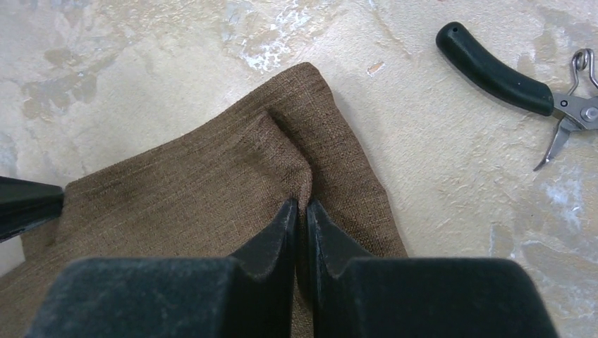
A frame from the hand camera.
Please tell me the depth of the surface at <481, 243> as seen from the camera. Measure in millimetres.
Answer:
141 millimeters.
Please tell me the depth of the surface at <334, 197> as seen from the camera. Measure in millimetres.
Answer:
149 millimeters.
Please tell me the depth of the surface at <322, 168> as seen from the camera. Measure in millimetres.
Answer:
149 millimeters.
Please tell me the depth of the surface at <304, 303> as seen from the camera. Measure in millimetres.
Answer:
145 millimeters.
